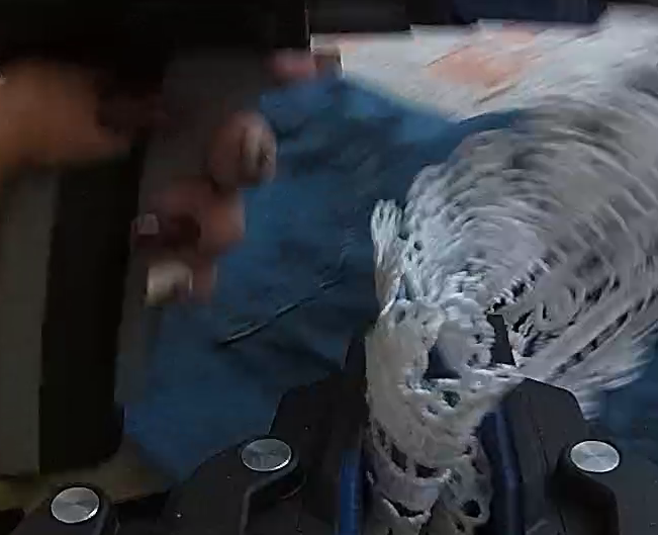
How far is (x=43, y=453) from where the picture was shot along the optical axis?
14.5 centimetres

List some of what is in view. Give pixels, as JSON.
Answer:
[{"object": "white lace hem", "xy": [583, 233]}]

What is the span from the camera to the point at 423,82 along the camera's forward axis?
0.30 m

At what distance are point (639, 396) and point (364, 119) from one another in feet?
0.55

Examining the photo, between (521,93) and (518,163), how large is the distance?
15.8cm

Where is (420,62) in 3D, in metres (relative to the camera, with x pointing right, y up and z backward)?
(0.048, 0.109, -0.317)

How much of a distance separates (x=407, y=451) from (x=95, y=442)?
92mm

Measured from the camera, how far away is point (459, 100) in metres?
0.28

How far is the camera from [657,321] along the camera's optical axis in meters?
0.13

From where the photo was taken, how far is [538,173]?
0.429 ft

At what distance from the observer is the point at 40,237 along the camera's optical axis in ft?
0.43

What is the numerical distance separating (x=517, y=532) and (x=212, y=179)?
0.10 m

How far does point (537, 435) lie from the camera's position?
3.59 inches

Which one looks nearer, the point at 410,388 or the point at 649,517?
the point at 649,517

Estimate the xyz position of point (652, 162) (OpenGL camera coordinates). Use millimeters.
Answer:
(75, 23, -129)

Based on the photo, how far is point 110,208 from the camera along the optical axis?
135mm

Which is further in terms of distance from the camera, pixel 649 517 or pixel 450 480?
pixel 450 480
